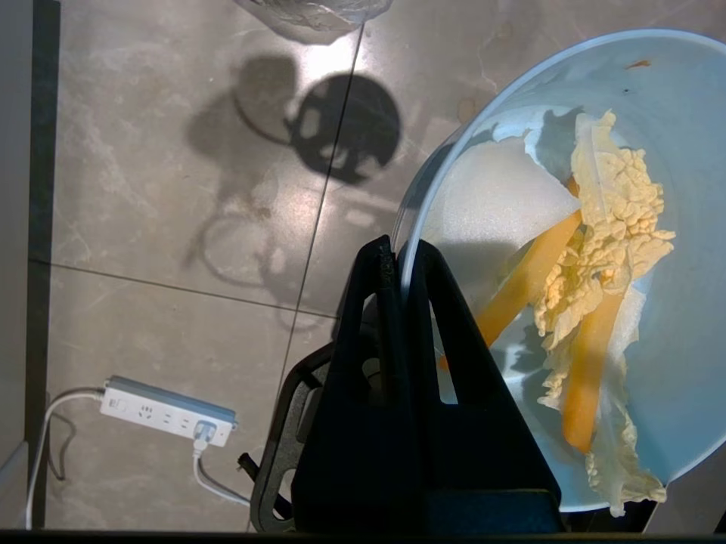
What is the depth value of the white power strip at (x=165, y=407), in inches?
Roughly 32.1 inches.
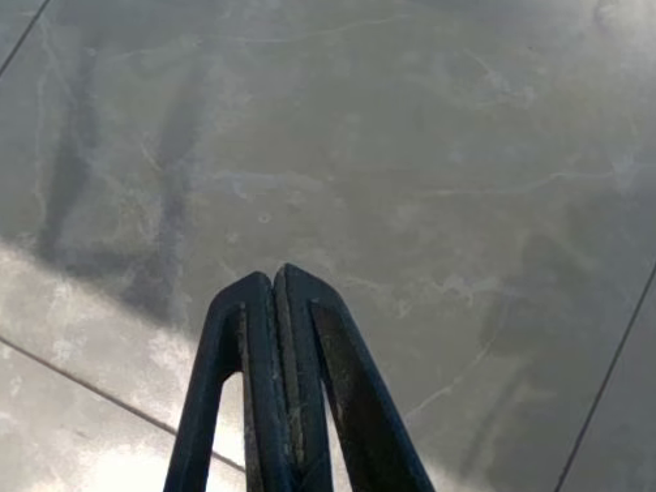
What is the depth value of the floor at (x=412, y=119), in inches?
Roughly 30.4 inches.
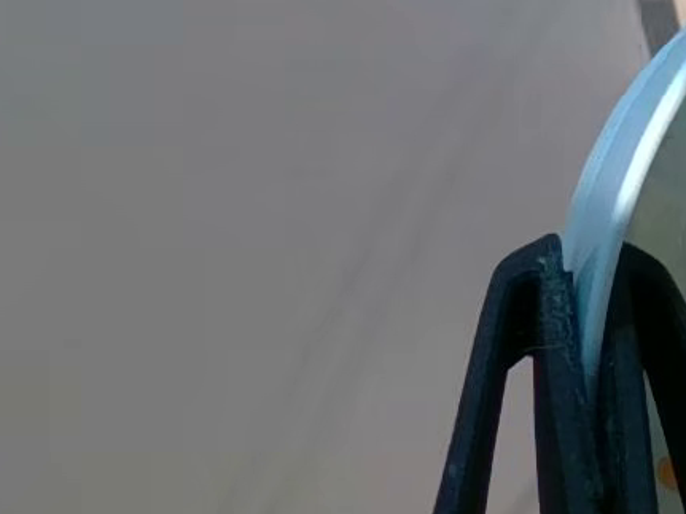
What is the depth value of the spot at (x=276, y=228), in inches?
Roughly 11.4 inches.
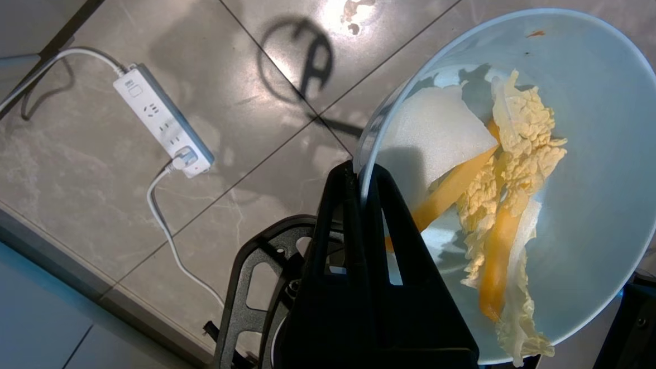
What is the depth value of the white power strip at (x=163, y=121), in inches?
Roughly 26.4 inches.
